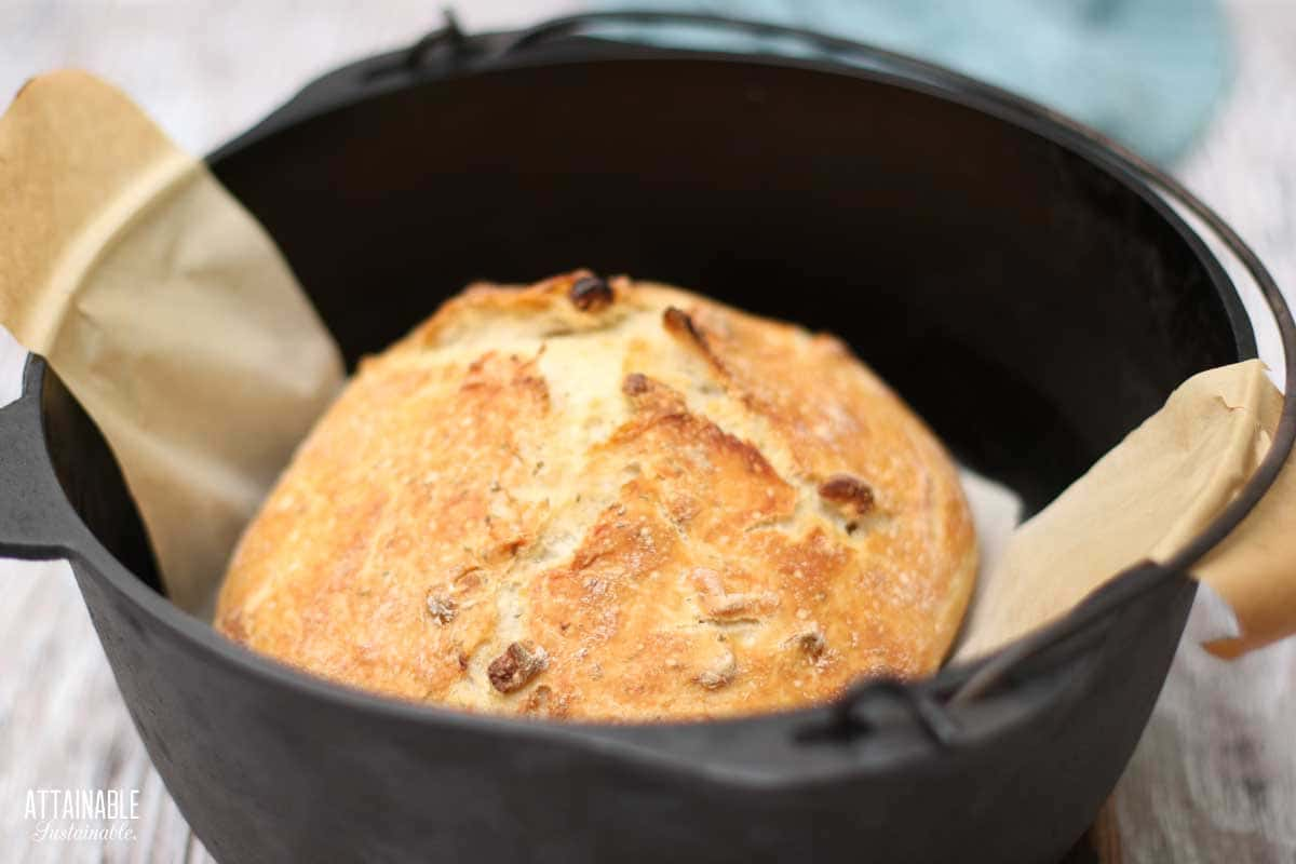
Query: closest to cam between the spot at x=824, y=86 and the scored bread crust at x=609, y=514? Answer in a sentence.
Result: Of the scored bread crust at x=609, y=514 and the spot at x=824, y=86, the one nearer the lens is the scored bread crust at x=609, y=514.
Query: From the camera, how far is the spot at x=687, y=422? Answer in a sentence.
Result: The spot at x=687, y=422 lies at roughly 50.8 centimeters from the camera.
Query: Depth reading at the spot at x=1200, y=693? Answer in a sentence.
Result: Along the camera's viewing axis, the spot at x=1200, y=693 is 56.7 centimeters out.
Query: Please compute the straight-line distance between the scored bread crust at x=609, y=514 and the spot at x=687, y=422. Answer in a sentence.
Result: A straight line from the scored bread crust at x=609, y=514 to the spot at x=687, y=422 would be 3.4 centimeters long.
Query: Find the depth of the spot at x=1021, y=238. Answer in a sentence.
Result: The distance from the camera to the spot at x=1021, y=238 is 58.6 centimeters.
